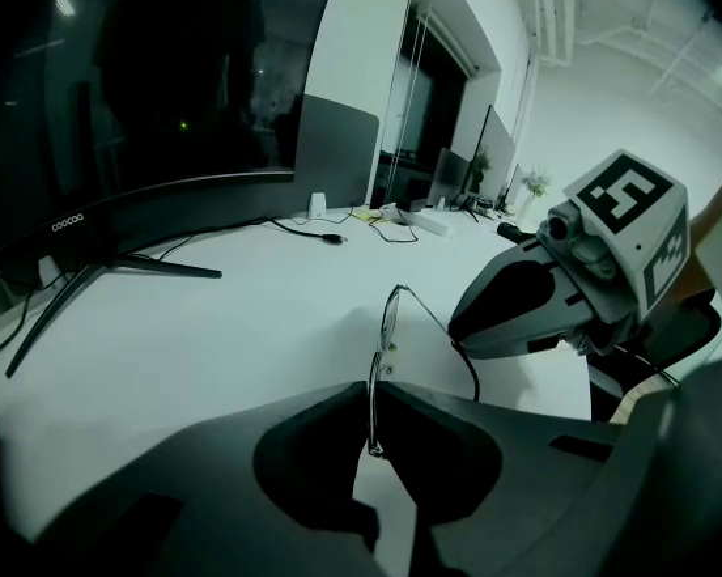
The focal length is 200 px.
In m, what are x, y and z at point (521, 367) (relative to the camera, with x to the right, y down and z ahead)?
(0.187, 0.093, 0.182)

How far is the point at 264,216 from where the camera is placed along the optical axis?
373mm

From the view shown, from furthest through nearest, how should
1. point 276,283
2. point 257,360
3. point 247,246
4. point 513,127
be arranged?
point 513,127
point 247,246
point 276,283
point 257,360

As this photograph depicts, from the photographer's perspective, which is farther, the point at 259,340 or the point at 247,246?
the point at 247,246

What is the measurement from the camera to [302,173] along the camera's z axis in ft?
1.201

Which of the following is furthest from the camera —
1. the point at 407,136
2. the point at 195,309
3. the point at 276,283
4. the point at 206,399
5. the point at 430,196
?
the point at 407,136

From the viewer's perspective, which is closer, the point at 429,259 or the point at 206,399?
the point at 206,399

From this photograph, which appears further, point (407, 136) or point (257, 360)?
point (407, 136)

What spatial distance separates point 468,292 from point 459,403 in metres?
0.121

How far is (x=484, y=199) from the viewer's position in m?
0.902

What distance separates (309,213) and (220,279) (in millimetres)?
269

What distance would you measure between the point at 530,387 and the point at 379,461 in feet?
0.584

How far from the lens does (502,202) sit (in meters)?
1.451

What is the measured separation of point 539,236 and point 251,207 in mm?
437

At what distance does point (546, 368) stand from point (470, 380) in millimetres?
129

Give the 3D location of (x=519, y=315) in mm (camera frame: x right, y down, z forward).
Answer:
(114, 20, 117)

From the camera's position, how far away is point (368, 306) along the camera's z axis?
0.763 ft

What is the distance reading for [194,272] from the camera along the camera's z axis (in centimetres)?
21.5

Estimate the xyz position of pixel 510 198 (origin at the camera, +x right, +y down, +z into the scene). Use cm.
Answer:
(136.7, -83.7, 144.5)

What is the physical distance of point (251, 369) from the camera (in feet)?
0.484

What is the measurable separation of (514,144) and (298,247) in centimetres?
133.8

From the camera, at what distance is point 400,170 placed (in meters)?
1.048

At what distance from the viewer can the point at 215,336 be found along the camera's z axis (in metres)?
0.163
